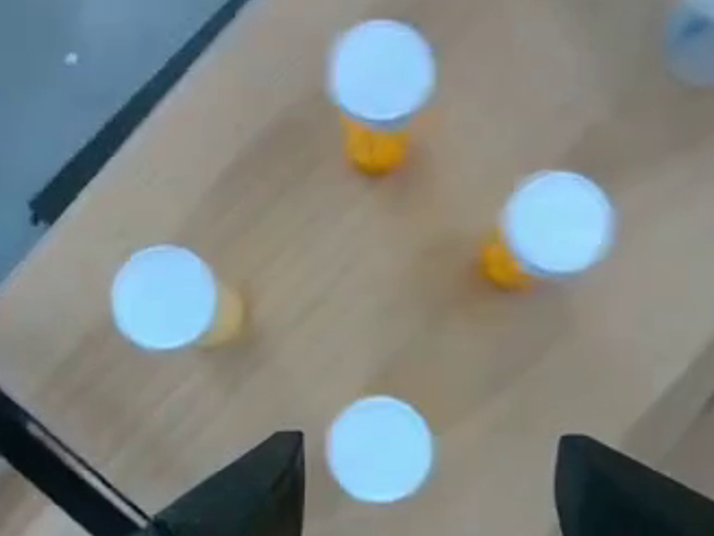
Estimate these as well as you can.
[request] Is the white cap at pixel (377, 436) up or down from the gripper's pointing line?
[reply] Down.
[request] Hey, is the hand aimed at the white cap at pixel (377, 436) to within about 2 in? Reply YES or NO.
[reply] YES.
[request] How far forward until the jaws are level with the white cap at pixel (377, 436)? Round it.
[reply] 6 cm.
